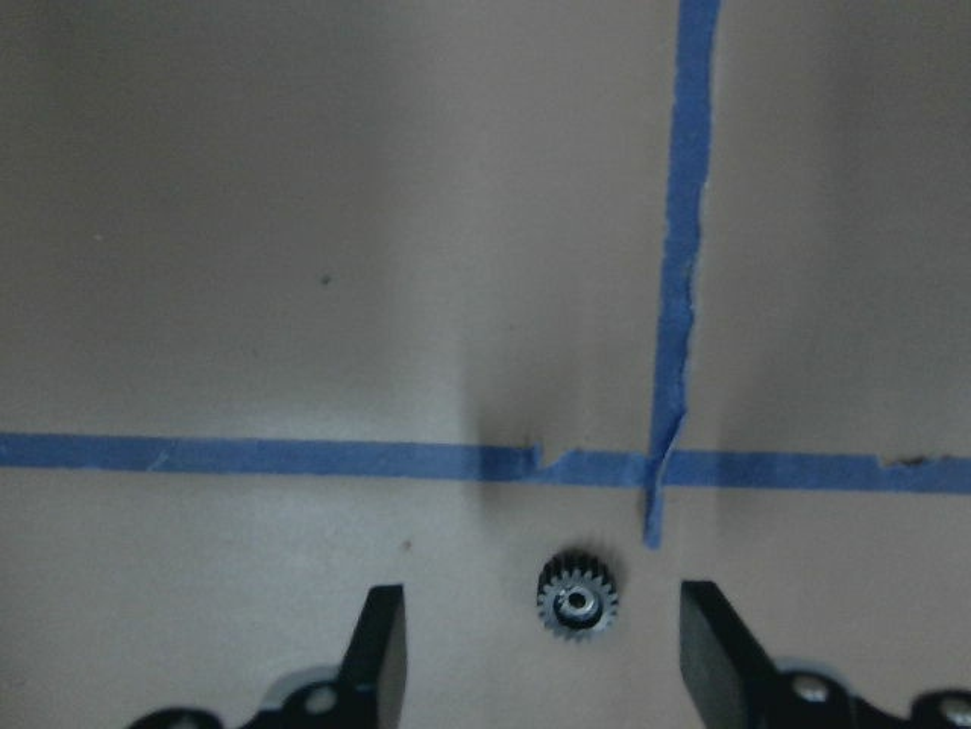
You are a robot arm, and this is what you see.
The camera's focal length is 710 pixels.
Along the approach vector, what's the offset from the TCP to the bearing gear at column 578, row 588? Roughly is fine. 3 centimeters
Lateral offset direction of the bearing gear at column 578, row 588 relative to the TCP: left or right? Right
